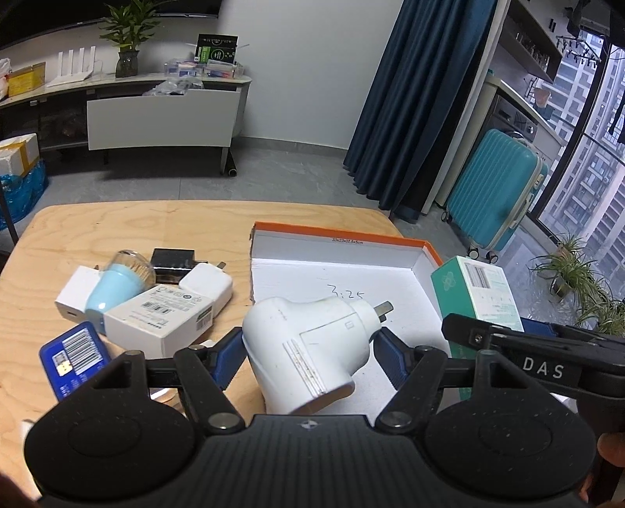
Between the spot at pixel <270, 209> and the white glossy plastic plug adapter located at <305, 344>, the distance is 33 centimetres.
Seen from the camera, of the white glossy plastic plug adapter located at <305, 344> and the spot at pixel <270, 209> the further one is the spot at pixel <270, 209>.
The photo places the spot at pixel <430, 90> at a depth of 99 centimetres.
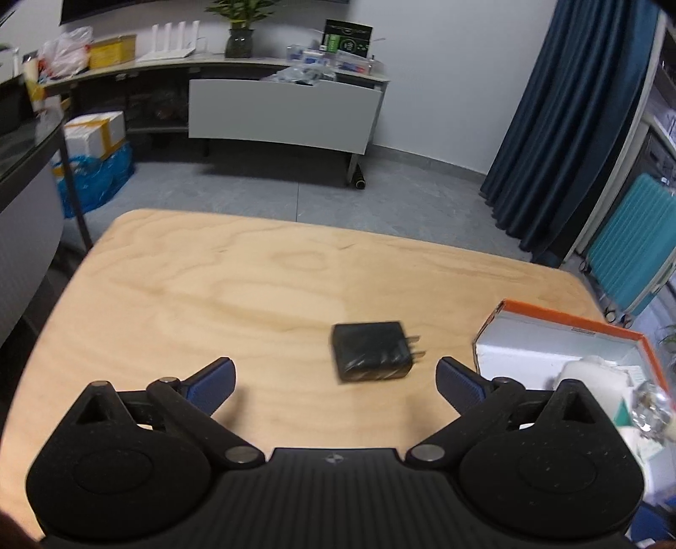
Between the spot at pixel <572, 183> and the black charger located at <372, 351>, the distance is 116 centimetres.
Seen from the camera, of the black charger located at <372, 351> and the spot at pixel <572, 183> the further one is the spot at pixel <572, 183>.
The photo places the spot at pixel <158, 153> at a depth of 113 centimetres.
